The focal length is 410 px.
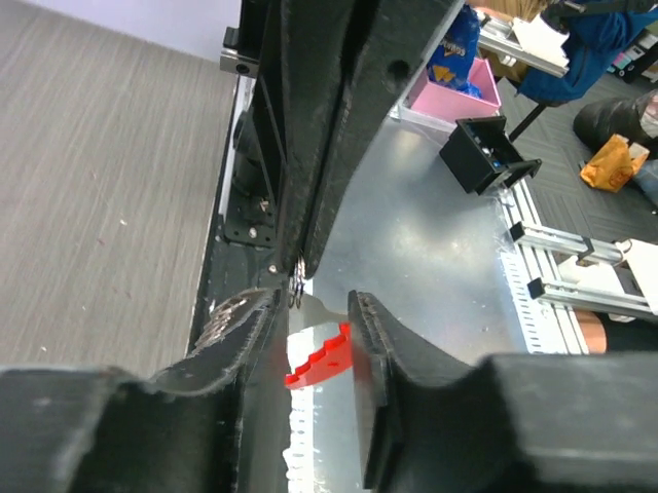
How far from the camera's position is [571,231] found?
7.592 feet

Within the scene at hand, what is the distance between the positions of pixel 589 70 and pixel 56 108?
4.834 feet

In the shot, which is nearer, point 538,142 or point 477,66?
point 477,66

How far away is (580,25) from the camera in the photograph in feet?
3.782

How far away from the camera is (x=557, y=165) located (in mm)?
2683

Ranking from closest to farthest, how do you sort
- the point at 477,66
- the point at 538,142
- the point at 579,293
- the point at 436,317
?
the point at 436,317 → the point at 579,293 → the point at 477,66 → the point at 538,142

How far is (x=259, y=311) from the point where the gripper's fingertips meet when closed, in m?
0.038

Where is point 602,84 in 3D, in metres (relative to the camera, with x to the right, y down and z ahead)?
(2.482, -1.492, 3.624)

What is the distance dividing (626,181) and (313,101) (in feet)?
10.786

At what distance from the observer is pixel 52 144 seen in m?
0.487

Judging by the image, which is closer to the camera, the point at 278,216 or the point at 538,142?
the point at 278,216

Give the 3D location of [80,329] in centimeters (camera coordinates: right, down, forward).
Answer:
(-24.5, 7.9, 39.3)

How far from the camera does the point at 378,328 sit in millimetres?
100

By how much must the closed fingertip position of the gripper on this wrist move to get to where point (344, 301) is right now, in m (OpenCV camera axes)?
(0.023, 0.050, 0.372)

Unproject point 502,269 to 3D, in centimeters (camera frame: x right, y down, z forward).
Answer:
(28.5, 3.5, 66.5)

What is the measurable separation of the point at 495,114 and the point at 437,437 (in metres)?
0.906

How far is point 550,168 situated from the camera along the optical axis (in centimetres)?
261.5

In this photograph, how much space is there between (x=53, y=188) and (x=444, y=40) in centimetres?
64.5

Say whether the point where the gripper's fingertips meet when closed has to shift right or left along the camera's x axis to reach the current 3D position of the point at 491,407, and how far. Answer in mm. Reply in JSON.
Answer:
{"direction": "right", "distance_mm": 17}

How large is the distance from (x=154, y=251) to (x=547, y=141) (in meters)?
3.024

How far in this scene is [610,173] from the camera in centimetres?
263.1

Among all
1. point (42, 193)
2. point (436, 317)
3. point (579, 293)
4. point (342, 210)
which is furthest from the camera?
point (579, 293)

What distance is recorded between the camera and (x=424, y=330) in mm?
543

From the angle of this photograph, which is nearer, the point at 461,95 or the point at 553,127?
the point at 461,95

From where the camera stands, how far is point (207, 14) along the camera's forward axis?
2.143 feet

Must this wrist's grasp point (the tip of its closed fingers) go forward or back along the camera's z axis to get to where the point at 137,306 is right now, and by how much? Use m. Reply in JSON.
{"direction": "forward", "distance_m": 0.275}

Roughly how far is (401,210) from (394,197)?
25 mm
